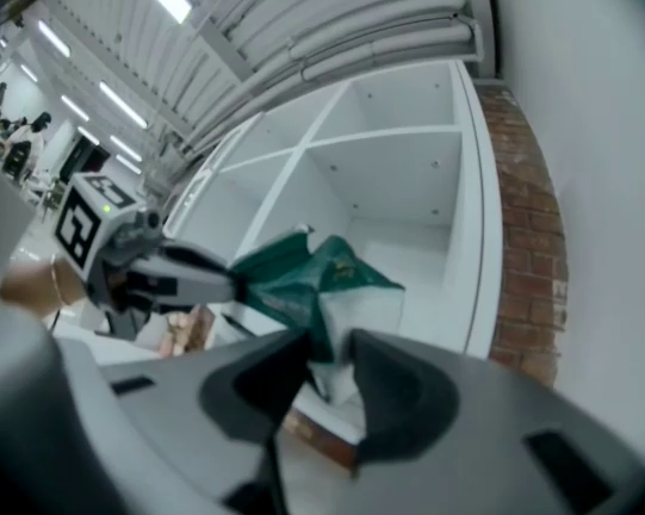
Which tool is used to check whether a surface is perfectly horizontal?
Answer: A spirit level
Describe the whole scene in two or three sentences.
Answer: Two grippers are at work in front of a white shelving unit with empty compartments, and a green and white item is between them. A strip of red brick wall is visible to the right of the unit. Long bright lights and pipes run along the white ceiling, and part of a larger room shows in the background on the left.
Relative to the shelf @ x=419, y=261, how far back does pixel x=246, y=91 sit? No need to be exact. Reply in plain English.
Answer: Behind the shelf @ x=419, y=261, at a greater camera distance, sits pixel x=246, y=91, by 0.68 m.
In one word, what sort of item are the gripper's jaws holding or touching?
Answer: Bag
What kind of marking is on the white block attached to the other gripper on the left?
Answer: Black and white square markers
